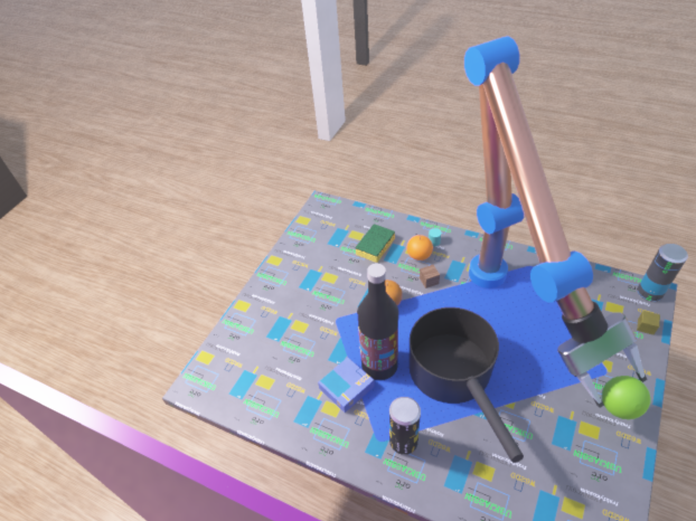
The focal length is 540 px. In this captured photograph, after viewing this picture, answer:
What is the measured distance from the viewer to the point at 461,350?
1125mm

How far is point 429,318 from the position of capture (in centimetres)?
109.6

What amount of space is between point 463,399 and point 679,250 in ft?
1.741

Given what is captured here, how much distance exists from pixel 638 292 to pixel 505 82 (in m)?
0.584

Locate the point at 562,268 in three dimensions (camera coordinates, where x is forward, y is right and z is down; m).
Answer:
(0.860, 0.338, 0.014)

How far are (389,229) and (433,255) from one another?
126mm

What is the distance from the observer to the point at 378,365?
3.435 feet

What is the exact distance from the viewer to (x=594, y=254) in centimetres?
209.0

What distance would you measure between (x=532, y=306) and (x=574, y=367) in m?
0.293

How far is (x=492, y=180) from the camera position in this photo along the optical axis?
106.2 cm

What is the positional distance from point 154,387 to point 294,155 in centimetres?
131.6

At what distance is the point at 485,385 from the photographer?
1.041m

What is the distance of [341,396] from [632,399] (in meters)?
0.512

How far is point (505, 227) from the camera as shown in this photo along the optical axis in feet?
3.630

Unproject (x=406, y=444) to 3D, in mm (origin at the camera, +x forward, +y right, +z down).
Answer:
(945, 105, 329)

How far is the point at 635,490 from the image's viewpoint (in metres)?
0.920

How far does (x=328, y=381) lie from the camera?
3.496ft

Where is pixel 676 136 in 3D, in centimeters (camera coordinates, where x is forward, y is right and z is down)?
(253.4, 149.9, -56.1)
